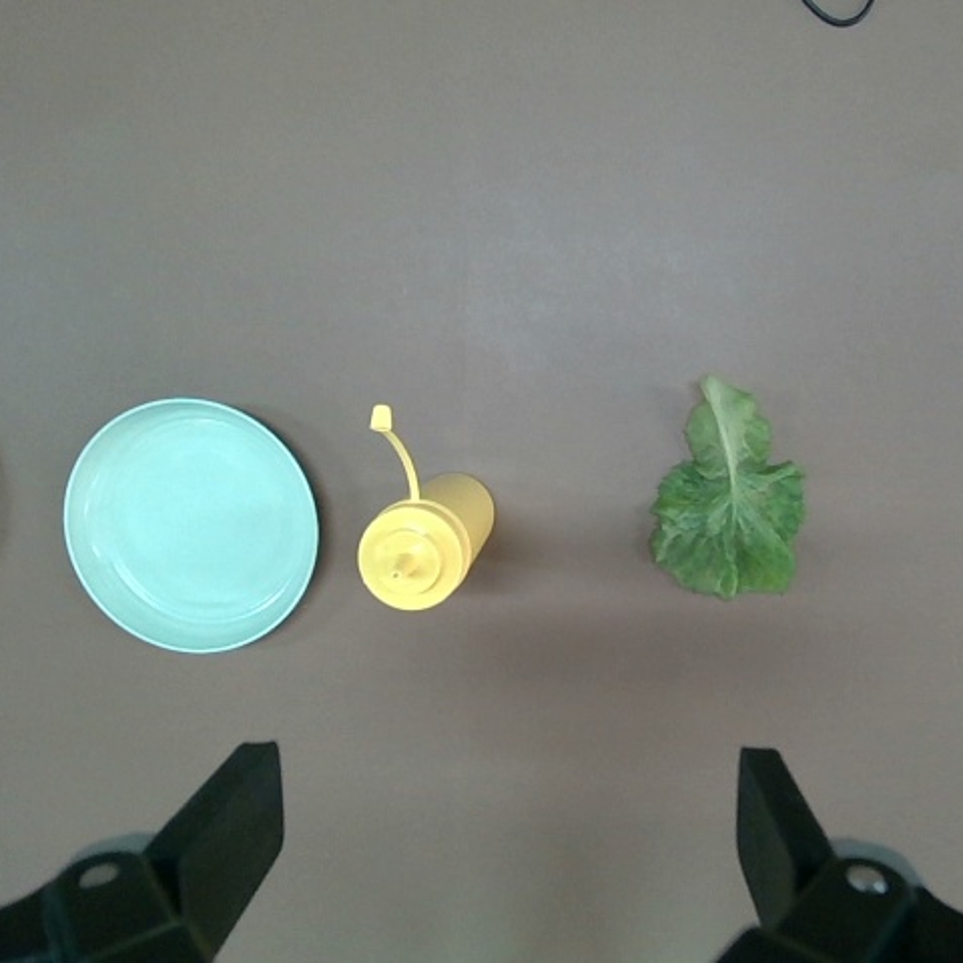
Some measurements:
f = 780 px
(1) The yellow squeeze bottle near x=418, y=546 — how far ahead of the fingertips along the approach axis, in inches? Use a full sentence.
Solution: Ignoring sideways offset, the yellow squeeze bottle near x=418, y=546 is ahead of the fingertips along the gripper's pointing direction by 10.7 in.
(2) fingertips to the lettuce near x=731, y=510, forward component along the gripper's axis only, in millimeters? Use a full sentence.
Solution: Along where the gripper points, the separation between its tips and the lettuce near x=731, y=510 is 423 mm.
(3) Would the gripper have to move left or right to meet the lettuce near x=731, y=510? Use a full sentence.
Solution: In the photo, the lettuce near x=731, y=510 is found to the right of the gripper.
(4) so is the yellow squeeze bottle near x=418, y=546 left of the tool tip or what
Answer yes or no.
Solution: yes
